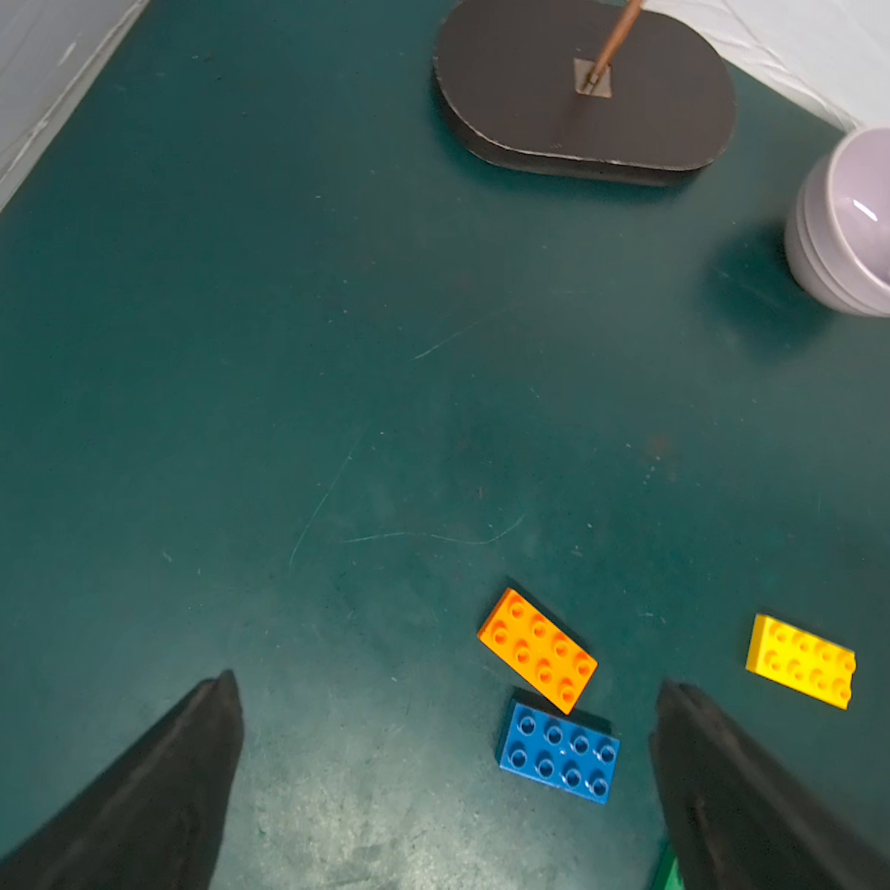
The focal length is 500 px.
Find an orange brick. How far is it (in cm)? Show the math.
Location: (523, 635)
Opposite edges: (493, 611), (583, 690)
Span in pixels = sqrt((583 - 493)**2 + (690 - 611)**2) = 120 px
Actual span ~ 6.7 cm
Distance from the camera = focal length * actual span / span in pixels = 500 * 6.7 / 120 = 27.9 cm
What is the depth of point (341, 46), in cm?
34.4
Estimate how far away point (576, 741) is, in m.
0.276
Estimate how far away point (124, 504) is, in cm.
27.3
